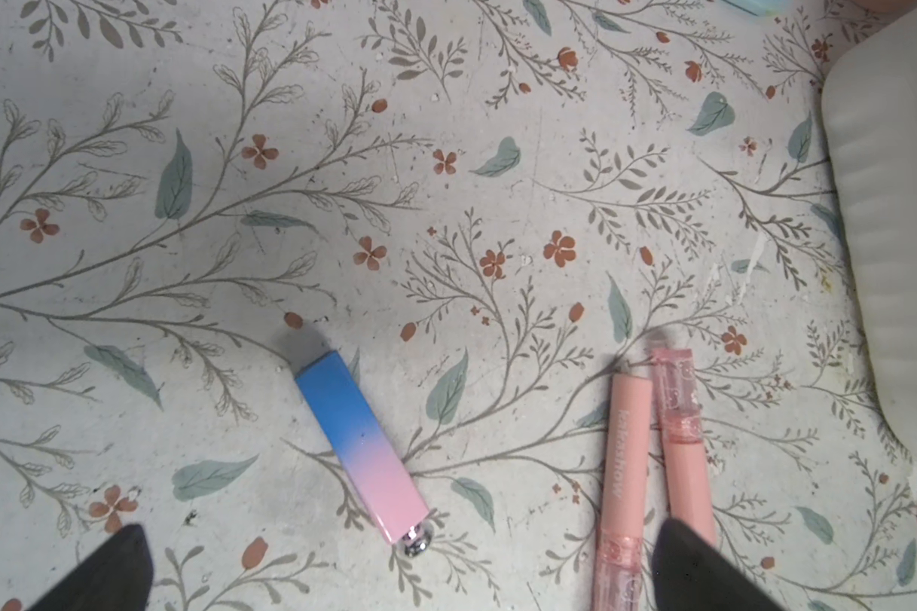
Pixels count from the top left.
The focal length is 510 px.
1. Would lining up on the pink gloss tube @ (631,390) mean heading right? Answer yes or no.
yes
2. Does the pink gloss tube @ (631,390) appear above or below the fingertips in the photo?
above
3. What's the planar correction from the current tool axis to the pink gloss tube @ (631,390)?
right 4.1 in, then down 2.4 in
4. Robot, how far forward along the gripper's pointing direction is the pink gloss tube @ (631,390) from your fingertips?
4.5 in
